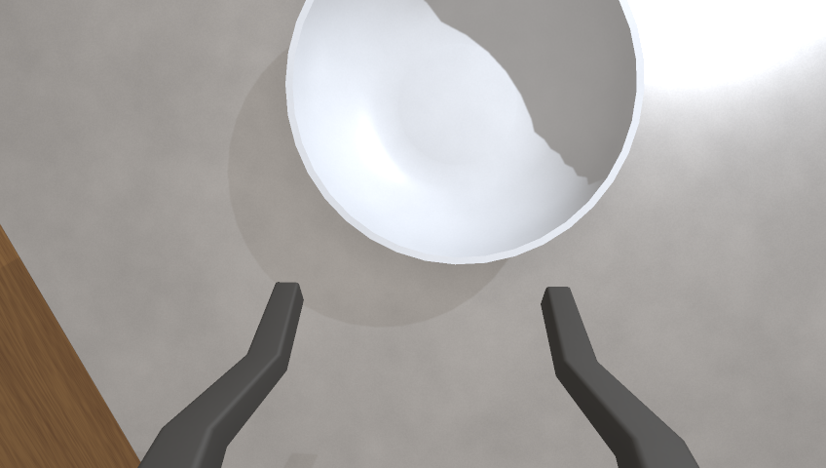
Should you shift left or right to be lined up with the bowl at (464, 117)?
Right
Should you shift left or right to be lined up with point (129, 110)?
Left
Should you shift left or right to be lined up with point (607, 139)?
Right
Euclidean distance, fingertips → point (416, 342)? A rough figure will do. Spell it out.
One hundred twelve millimetres
What's the along-axis gap between the gripper tips and the bowl? A rough figure will do. Spell it out.
One hundred seventeen millimetres
